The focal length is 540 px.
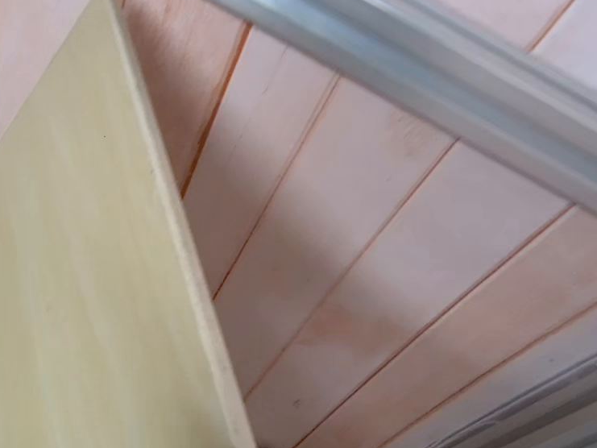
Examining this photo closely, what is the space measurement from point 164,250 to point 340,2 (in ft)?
0.405

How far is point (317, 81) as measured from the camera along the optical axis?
0.954 feet

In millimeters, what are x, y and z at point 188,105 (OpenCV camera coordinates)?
(-65, -62, 312)

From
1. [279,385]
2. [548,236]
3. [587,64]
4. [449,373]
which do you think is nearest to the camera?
[587,64]

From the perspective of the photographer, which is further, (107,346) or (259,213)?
(259,213)

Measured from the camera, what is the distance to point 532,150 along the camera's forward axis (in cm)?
23.9

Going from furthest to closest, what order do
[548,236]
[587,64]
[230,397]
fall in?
[548,236], [587,64], [230,397]

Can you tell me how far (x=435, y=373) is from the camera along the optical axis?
0.402 metres

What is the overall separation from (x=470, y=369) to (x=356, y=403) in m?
0.097

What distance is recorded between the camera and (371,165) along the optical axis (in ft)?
1.021

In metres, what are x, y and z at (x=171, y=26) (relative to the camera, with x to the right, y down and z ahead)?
(-0.069, -0.095, 0.288)

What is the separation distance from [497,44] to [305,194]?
125 millimetres

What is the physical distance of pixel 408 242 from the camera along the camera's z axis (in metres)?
0.338

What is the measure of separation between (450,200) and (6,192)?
0.233 meters

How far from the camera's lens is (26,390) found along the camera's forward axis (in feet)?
0.631

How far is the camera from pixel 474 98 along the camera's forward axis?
23.6cm

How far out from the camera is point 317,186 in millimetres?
326

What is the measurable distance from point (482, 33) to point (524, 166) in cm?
5.5

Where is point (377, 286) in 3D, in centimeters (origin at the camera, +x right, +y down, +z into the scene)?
(4.8, 4.0, 36.2)

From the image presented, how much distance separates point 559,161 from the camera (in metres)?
0.242

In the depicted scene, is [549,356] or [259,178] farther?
[549,356]

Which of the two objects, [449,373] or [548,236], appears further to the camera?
[449,373]

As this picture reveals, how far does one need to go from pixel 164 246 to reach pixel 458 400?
32.3cm
